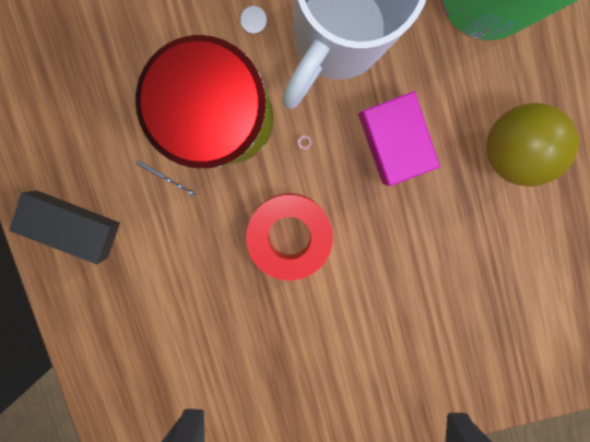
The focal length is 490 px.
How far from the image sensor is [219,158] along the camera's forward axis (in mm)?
245

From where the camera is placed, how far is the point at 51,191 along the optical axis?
0.367 metres

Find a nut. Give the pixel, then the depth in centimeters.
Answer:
[308, 139], 35.9 centimeters

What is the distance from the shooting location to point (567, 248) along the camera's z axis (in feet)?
1.239

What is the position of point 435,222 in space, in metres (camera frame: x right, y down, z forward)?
(0.107, 0.001, 0.374)

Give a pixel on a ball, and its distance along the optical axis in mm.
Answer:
[532,144], 312 mm

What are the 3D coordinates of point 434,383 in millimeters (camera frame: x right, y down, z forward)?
(112, 130, 392)

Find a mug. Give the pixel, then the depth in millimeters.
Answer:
(352,15), 348 millimeters

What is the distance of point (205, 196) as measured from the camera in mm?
369

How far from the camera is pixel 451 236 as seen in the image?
0.375 meters

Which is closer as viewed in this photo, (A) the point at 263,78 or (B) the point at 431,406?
(A) the point at 263,78

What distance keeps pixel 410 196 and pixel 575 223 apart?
128 mm

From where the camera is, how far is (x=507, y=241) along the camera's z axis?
1.235 feet

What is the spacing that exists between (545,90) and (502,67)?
3.7 cm

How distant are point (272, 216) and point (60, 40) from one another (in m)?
0.201

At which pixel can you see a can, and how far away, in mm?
(203, 103), 240 mm

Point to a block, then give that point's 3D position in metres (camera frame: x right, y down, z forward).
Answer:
[399,139], at (0.072, -0.057, 0.337)

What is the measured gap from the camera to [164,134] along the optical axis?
0.795ft

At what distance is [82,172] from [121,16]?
11.8 centimetres

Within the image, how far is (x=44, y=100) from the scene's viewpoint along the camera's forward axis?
0.358 metres
